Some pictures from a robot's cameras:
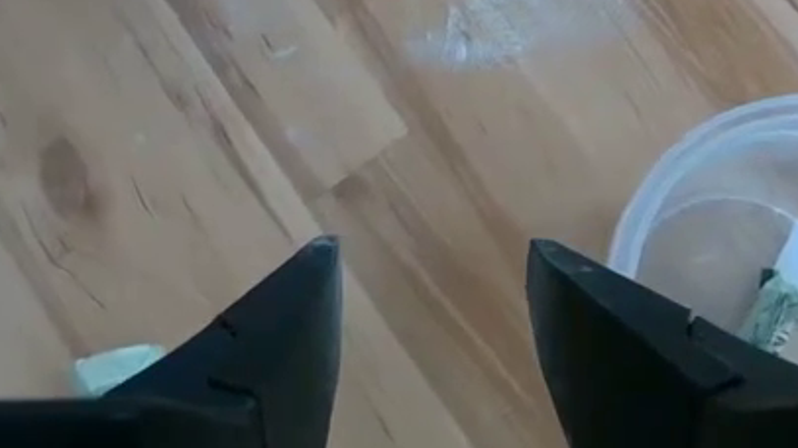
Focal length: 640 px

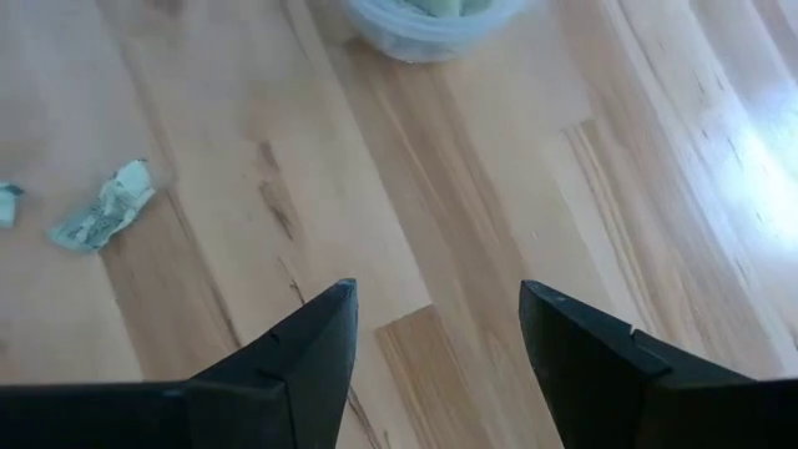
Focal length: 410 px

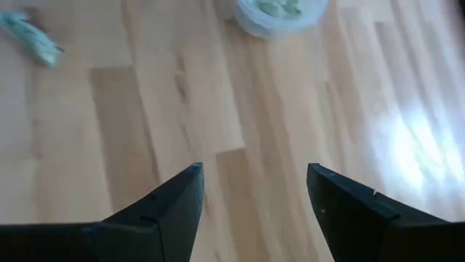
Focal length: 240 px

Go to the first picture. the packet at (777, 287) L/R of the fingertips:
right
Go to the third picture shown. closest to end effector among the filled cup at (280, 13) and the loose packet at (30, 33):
filled cup
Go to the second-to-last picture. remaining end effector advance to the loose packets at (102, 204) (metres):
0.068
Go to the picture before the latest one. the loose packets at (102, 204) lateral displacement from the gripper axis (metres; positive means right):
-0.139
